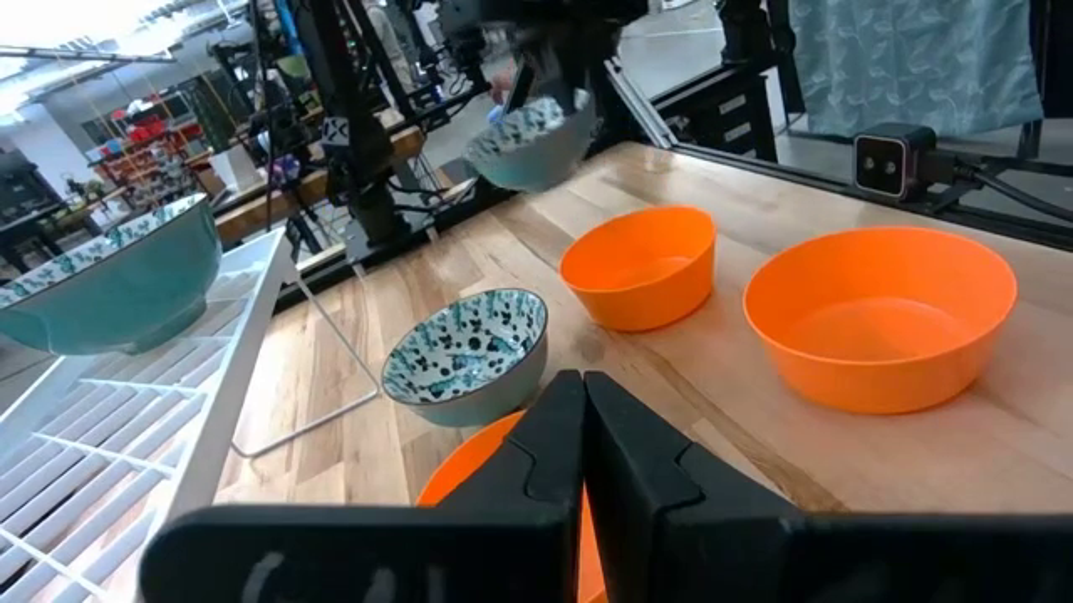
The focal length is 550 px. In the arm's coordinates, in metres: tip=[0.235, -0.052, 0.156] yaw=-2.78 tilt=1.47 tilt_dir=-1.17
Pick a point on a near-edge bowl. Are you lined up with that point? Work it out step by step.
Near-edge bowl: pixel (113, 298)
Going straight down, the gripper lands: below the picture
Gap right in the picture: about -0.213 m
Gap up in the picture: about 0.137 m
Picture right, in the arm's axes = (cos(yaw), sin(yaw)) = (cos(-2.78), sin(-2.78)) = (-0.935, -0.354)
Picture up, in the arm's axes = (-sin(yaw), cos(yaw)) = (0.354, -0.935)
Move = gap right * picture right + gap up * picture up = -0.213 * (-0.935, -0.354) + 0.137 * (0.354, -0.935) = (0.248, -0.053) m
Target = tip + move = (0.235, -0.052) + (0.248, -0.053) = (0.483, -0.105) m
Distance to move = sqrt(0.248^2 + (-0.053)^2) = 0.254 m
Lined up (within 0.02 m)? 0.254 >= 0.02, so no
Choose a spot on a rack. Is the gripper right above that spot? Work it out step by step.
Rack: pixel (118, 427)
Going straight down, the gripper lands: below the picture
Gap right in the picture: about -0.215 m
Gap up in the picture: about 0.098 m
Picture right, in the arm's axes = (cos(yaw), sin(yaw)) = (cos(-2.78), sin(-2.78)) = (-0.935, -0.354)
Picture up, in the arm's axes = (-sin(yaw), cos(yaw)) = (0.354, -0.935)
Move = gap right * picture right + gap up * picture up = -0.215 * (-0.935, -0.354) + 0.098 * (0.354, -0.935) = (0.236, -0.016) m
Target = tip + move = (0.235, -0.052) + (0.236, -0.016) = (0.471, -0.068) m
Distance to move = sqrt(0.236^2 + (-0.016)^2) = 0.237 m
Lined up (within 0.02 m)? 0.237 >= 0.02, so no
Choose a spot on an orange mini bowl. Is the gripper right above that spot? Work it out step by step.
Orange mini bowl: pixel (881, 302)
Going straight down, the gripper lands: below the picture
Gap right in the picture: about 0.150 m
Gap up in the picture: about 0.205 m
Picture right, in the arm's axes = (cos(yaw), sin(yaw)) = (cos(-2.78), sin(-2.78)) = (-0.935, -0.354)
Picture up, in the arm's axes = (-sin(yaw), cos(yaw)) = (0.354, -0.935)
Move = gap right * picture right + gap up * picture up = 0.150 * (-0.935, -0.354) + 0.205 * (0.354, -0.935) = (-0.068, -0.245) m
Target = tip + move = (0.235, -0.052) + (-0.068, -0.245) = (0.167, -0.297) m
Distance to move = sqrt((-0.068)^2 + (-0.245)^2) = 0.254 m
Lined up (within 0.02 m)? 0.254 >= 0.02, so no
